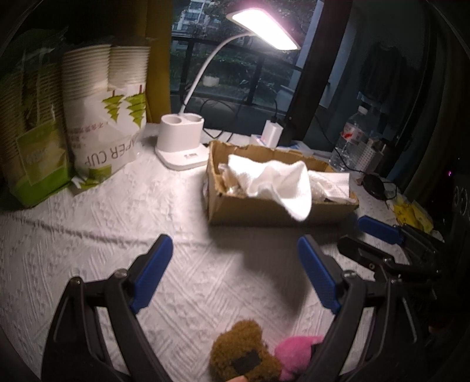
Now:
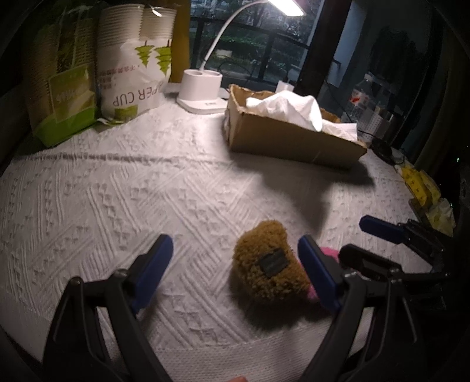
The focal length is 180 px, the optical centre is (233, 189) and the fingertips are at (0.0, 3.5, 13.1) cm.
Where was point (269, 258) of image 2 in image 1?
[242, 360]
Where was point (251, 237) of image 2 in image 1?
[225, 343]
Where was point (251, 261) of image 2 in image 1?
[226, 364]
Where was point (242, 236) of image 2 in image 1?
[218, 340]
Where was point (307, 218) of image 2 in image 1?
[287, 299]
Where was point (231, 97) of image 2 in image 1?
[209, 163]
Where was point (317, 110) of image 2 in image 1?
[306, 178]
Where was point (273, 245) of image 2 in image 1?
[246, 350]
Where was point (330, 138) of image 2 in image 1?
[319, 207]
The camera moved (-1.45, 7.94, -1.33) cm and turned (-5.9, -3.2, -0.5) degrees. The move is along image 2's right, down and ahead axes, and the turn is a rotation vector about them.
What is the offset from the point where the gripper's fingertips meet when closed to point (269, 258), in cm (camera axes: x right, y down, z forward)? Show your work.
Same point in image 1: (242, 360)
Lens distortion: too large to triangulate
Depth: about 12.4 cm
Right of the camera: about 2.6 cm
Down from the camera: about 5.0 cm
From the fingertips = (right, down, depth) - fingertips = (2.6, 5.0, 12.4) - (0.0, 3.5, 13.1) = (2.6, 1.5, -0.7) cm
Would the fingertips close on that exact spot? maybe
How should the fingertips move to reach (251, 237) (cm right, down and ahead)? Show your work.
Same point in image 1: (225, 343)
Lens distortion: too large to triangulate
Depth: about 13.5 cm
Right of the camera = (x - centre x) * depth / focal length = (251 - 233) * 13.5 / 180 = 1.4 cm
Down from the camera = (y - centre y) * depth / focal length = (237 - 189) * 13.5 / 180 = 3.6 cm
From the fingertips = (right, down, depth) - fingertips = (1.4, 3.6, 13.5) - (0.0, 3.5, 13.1) = (1.4, 0.1, 0.4) cm
Would the fingertips close on that exact spot? yes
